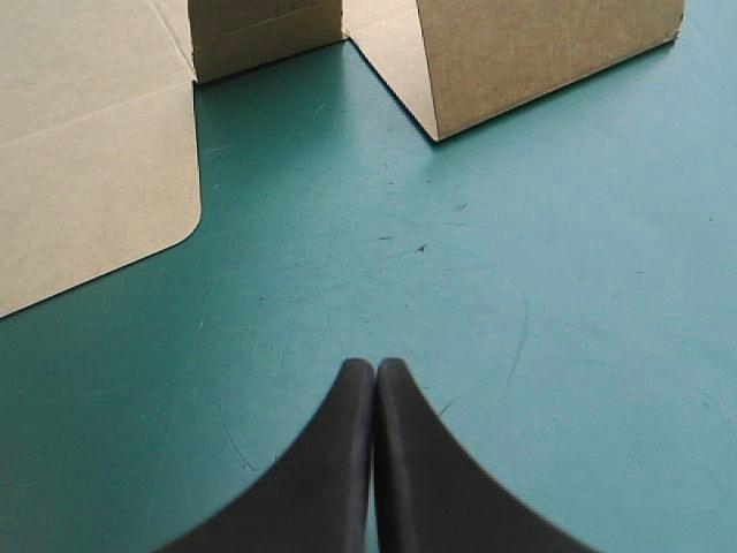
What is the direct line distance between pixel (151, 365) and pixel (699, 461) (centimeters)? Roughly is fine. Best guess: 23 centimeters.
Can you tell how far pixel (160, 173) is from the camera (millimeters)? The camera is 298 millimeters from pixel (160, 173).
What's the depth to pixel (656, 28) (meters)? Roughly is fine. Around 0.34 meters.
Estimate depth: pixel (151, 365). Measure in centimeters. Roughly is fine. Pixel (151, 365) sits about 24 centimeters away.
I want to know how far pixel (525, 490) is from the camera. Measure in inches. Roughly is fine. Approximately 9 inches.
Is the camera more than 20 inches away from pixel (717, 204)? no
